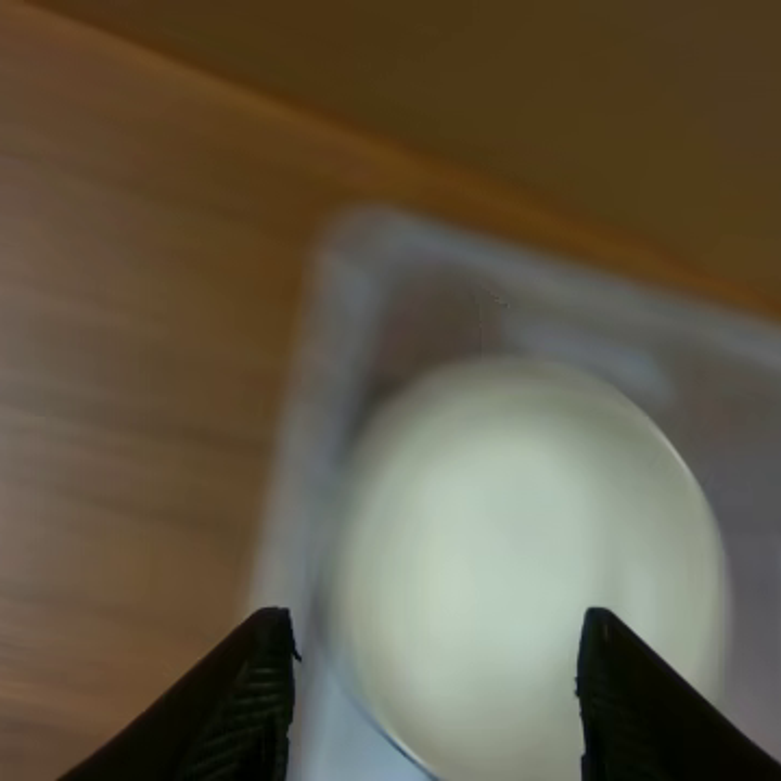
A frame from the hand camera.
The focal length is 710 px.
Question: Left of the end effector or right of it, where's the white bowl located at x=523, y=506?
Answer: right

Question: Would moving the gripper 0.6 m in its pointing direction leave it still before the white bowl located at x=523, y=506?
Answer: no

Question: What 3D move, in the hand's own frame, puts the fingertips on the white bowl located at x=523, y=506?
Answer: 0.045 m right, 0.157 m down and 0.254 m forward

